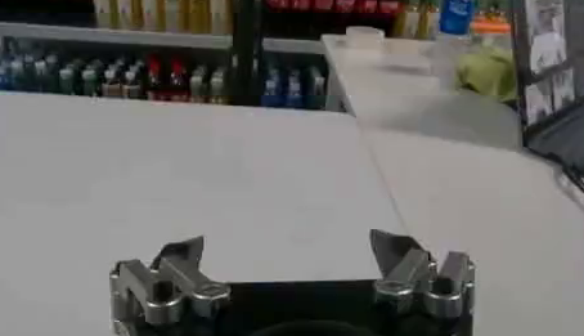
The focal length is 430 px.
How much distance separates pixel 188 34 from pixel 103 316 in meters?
1.179

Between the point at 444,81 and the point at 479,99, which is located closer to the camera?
the point at 479,99

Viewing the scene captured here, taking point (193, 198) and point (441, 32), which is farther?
point (441, 32)

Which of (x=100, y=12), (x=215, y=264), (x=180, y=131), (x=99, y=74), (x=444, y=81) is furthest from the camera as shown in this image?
(x=99, y=74)

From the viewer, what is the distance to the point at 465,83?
2.851ft

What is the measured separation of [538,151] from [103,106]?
639 millimetres

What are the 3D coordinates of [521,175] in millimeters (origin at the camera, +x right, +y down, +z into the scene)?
(299, 10, 562)

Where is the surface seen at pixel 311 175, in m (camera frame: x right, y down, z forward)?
(0.023, 0.009, 0.513)

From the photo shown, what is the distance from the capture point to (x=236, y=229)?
0.410m

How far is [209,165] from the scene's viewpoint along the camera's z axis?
51.1 centimetres

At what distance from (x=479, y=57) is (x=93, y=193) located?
77.1 cm

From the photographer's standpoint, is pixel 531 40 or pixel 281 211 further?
pixel 531 40

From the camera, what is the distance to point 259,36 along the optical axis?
129.1cm

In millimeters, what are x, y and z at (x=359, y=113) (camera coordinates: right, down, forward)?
(111, -89, 707)

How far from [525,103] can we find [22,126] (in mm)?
703

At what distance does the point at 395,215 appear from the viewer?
1.493 ft

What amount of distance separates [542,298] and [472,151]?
28.4 cm

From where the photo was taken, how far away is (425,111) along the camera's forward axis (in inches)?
29.32

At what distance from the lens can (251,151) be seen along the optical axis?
551mm

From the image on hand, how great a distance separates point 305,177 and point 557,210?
29.0 cm

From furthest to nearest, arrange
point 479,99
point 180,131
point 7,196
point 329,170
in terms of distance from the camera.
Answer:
point 479,99 → point 180,131 → point 329,170 → point 7,196

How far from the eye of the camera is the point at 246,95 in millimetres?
1363

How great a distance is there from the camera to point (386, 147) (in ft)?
1.974
